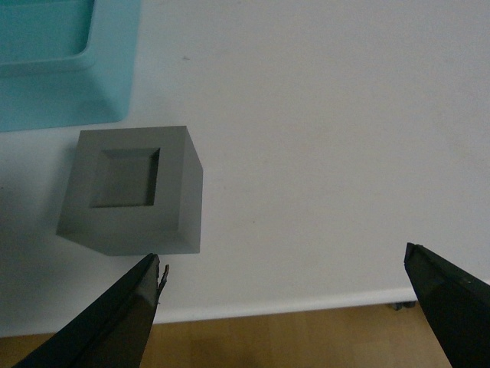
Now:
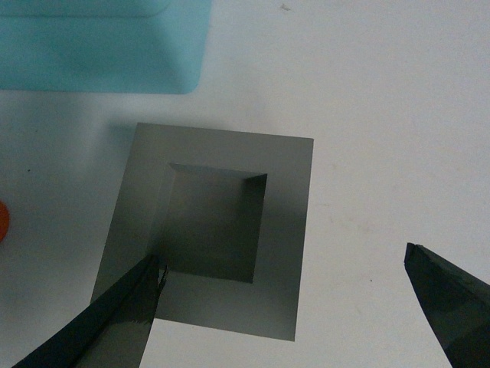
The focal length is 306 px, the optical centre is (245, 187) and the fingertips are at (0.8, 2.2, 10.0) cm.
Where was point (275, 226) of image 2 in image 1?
[166, 174]
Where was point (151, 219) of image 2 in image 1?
[91, 184]
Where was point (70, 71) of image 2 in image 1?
[31, 114]
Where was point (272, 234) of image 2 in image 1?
[164, 178]
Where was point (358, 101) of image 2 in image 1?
[239, 111]
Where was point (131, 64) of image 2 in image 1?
[76, 103]
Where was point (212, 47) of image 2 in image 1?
[136, 88]
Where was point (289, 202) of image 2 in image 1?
[173, 160]
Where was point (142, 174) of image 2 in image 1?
[85, 158]
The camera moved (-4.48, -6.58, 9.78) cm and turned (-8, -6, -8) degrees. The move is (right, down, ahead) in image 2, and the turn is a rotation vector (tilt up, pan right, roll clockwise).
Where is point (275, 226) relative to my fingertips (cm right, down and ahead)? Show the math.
Same point in image 1: (166, 174)
Lens distortion: small
Corrected for the turn = (166, 174) rotated by (8, 6, 8) degrees = (204, 123)
Shift in y = 123 - 226 = -103 px
Pixels from centre = 123 - 187 = -64 px
Depth = (focal length · move down - pixels from centre · move ahead) / shift = (306 · (-6.58) - (-64) · 9.78) / (-103) = (-2013.48 - (-625.92)) / (-103) = -1387.56 / (-103) = 13.5 cm
Right of the camera = (x - centre x) · depth / focal length = (275 - 245) · 13.5 / 306 = 1.3 cm
Down from the camera = (y - centre y) · depth / focal length = (226 - 187) · 13.5 / 306 = 1.7 cm
Offset = (right, down, depth) - fingertips = (1.3, 1.7, 13.5) - (0.8, 2.2, 10.0) = (0.5, -0.5, 3.5) cm
Is that point where the fingertips would close? no
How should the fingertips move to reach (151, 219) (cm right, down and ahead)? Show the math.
Same point in image 1: (91, 184)
Lens distortion: small
Corrected for the turn = (91, 184) rotated by (8, 6, 8) degrees = (132, 123)
Shift in y = 123 - 219 = -96 px
Pixels from centre = 123 - 187 = -64 px
Depth = (focal length · move down - pixels from centre · move ahead) / shift = (306 · (-6.58) - (-64) · 9.78) / (-96) = (-2013.48 - (-625.92)) / (-96) = -1387.56 / (-96) = 14.5 cm
Right of the camera = (x - centre x) · depth / focal length = (151 - 245) · 14.5 / 306 = -4.5 cm
Down from the camera = (y - centre y) · depth / focal length = (219 - 187) · 14.5 / 306 = 1.5 cm
Offset = (right, down, depth) - fingertips = (-4.5, 1.5, 14.5) - (0.8, 2.2, 10.0) = (-5.3, -0.7, 4.5) cm
Is that point where the fingertips would close? no
